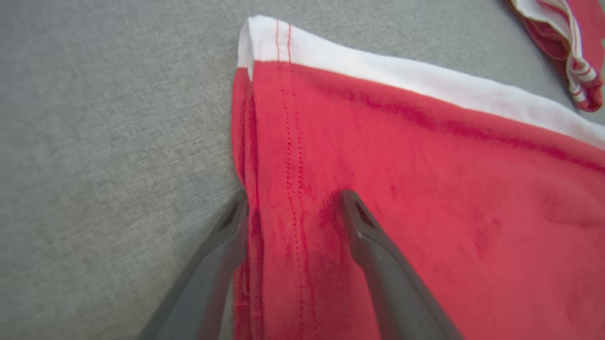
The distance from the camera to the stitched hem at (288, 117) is 10.4 cm.
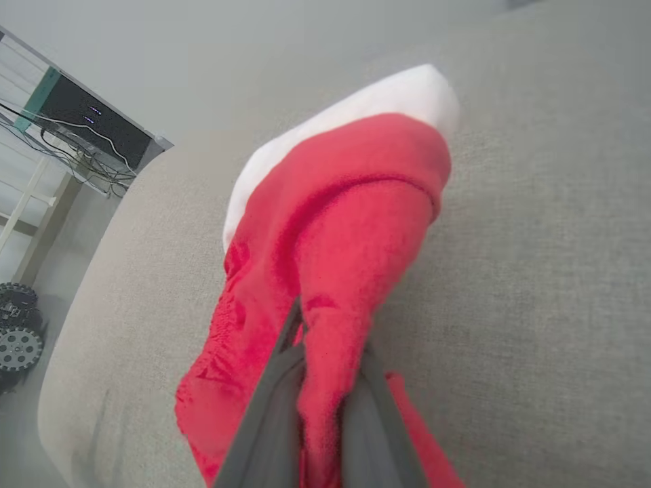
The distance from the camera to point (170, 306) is 31.7 cm.
